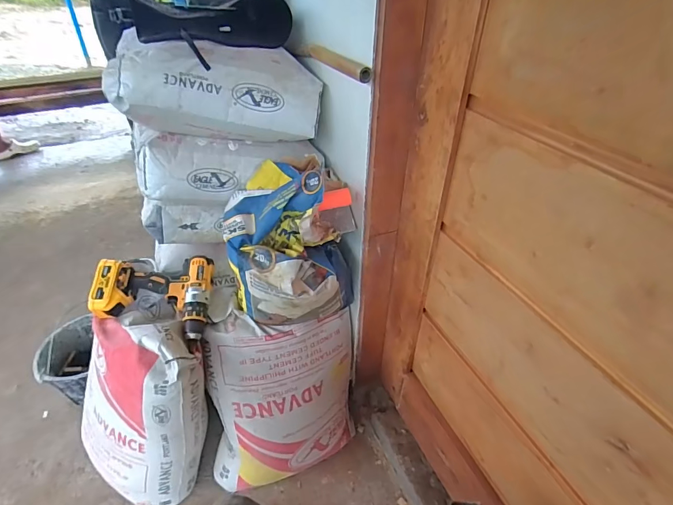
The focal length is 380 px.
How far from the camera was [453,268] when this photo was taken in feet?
2.213

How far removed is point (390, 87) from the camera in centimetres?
60.6

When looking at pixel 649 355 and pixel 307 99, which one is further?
pixel 307 99

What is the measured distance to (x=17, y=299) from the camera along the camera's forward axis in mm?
1558

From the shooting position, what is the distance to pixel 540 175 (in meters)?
0.461

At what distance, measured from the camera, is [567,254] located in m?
0.455

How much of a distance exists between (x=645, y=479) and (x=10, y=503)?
1.334 metres

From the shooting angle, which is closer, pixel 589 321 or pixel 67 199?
pixel 589 321

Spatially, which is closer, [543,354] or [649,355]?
[649,355]

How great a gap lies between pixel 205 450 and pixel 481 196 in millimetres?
928

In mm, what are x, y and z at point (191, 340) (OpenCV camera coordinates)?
(-306, 186, 809)

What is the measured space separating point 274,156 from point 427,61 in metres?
0.349

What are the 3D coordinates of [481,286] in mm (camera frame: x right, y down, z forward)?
(235, 55, 618)

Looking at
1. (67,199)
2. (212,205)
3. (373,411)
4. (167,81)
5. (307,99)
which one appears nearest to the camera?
(167,81)

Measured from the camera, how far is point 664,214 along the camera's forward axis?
0.349 m

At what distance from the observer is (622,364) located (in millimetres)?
430

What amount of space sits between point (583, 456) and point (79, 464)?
1.201 metres

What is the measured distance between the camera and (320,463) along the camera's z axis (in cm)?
102.7

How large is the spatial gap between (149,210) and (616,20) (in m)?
0.818

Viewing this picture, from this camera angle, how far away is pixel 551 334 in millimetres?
513

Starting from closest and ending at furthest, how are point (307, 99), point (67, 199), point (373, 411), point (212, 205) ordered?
point (307, 99), point (212, 205), point (373, 411), point (67, 199)

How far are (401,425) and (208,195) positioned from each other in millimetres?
786

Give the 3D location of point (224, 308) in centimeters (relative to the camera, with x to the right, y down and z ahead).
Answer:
(-25.6, 12.8, 87.4)
